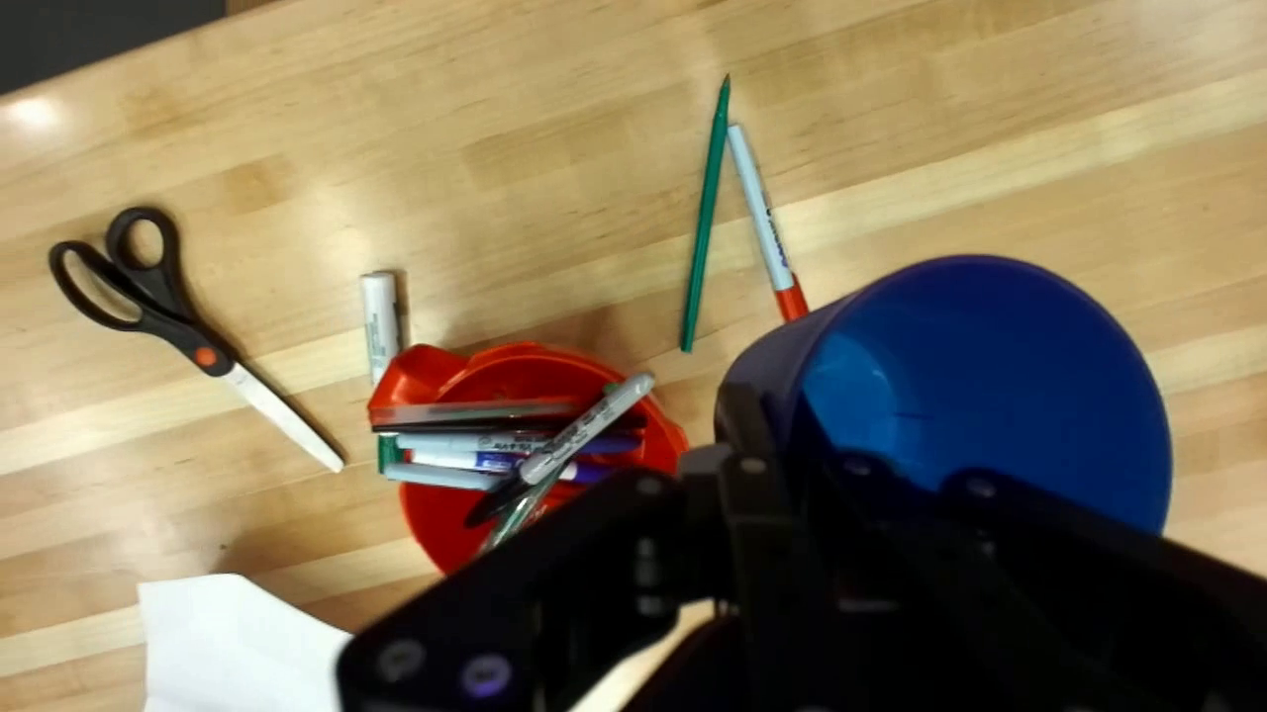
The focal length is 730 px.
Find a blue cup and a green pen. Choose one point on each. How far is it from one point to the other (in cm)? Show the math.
Blue cup: pixel (965, 367), depth ≈ 20.4 cm
Green pen: pixel (724, 97), depth ≈ 37.5 cm
Difference in the image plane ≈ 14.5 cm
Depth difference = 37.5 - 20.4 = 17.1 cm
Straight-line distance = sqrt(difference in the image plane^2 + depth difference^2) = sqrt(14.5^2 + 17.1^2) = 22.4 cm
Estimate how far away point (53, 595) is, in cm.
47.4
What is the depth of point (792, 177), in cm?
38.6
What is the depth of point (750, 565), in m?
0.093
